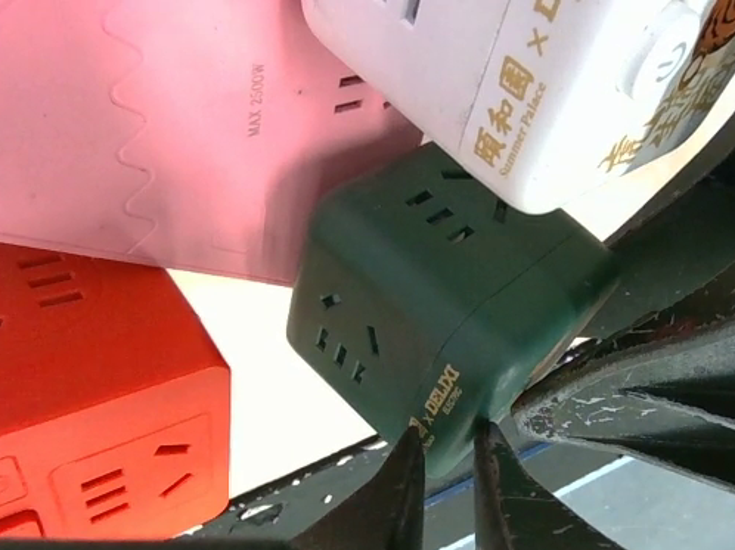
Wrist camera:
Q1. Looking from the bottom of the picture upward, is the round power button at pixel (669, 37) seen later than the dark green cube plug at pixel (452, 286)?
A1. yes

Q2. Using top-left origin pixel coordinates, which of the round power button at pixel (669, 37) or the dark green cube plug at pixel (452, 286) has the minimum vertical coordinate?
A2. the round power button

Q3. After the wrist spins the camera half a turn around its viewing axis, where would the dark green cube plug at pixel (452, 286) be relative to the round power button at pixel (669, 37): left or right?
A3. right

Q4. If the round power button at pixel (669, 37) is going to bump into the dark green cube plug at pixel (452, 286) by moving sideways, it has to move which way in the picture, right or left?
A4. left

